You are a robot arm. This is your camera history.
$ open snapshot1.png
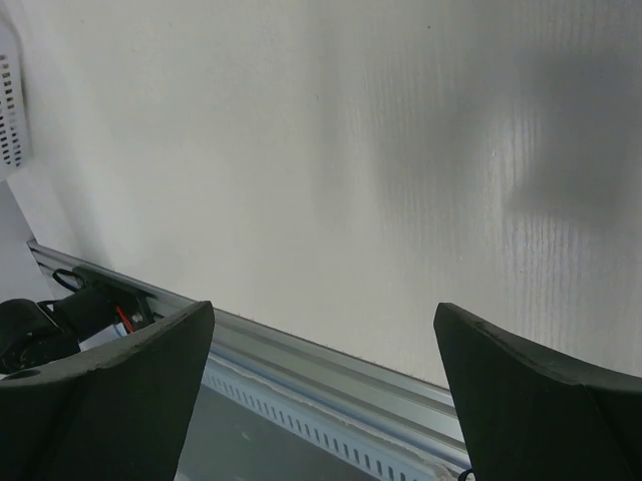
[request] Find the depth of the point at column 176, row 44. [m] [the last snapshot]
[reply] approx. 0.273 metres
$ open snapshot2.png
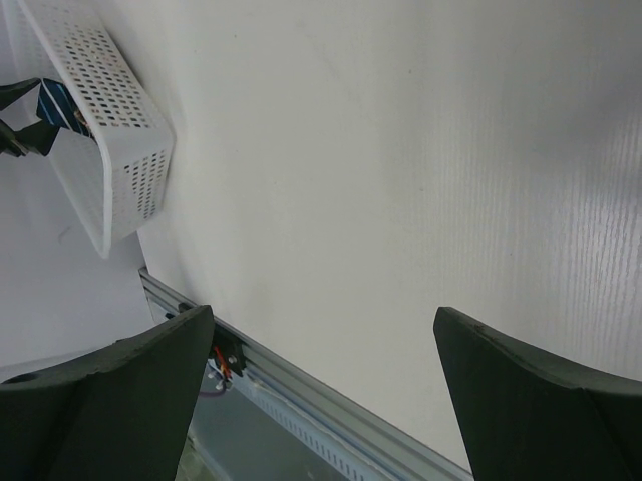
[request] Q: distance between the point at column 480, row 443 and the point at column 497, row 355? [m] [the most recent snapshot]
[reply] approx. 0.028 metres
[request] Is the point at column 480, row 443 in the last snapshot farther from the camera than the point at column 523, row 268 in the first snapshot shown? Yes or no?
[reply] no
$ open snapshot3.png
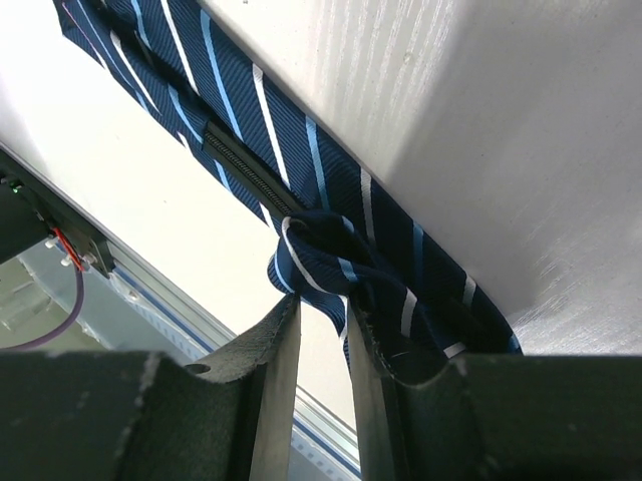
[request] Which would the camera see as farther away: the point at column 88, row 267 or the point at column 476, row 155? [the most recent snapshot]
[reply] the point at column 88, row 267
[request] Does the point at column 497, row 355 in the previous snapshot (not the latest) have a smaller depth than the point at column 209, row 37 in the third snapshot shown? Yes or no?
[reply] yes
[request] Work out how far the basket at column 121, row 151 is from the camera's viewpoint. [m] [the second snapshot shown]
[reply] approx. 0.443 metres
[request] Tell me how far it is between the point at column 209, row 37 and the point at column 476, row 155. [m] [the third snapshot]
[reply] approx. 0.097 metres
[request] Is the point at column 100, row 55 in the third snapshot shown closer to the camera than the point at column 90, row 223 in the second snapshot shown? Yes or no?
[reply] yes
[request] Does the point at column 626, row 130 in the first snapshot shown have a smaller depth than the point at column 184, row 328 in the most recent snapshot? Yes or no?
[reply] yes
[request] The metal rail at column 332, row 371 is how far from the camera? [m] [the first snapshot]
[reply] approx. 0.335 metres
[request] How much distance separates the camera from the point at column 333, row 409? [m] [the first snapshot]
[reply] approx. 0.357 metres
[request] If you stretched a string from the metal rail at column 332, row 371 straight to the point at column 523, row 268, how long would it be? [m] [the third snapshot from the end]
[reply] approx. 0.191 metres
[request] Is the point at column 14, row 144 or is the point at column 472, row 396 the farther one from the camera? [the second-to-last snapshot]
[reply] the point at column 14, row 144
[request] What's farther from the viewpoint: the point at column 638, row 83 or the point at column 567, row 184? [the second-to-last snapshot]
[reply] the point at column 567, row 184
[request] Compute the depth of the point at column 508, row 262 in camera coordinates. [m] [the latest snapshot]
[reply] approx. 0.130 metres
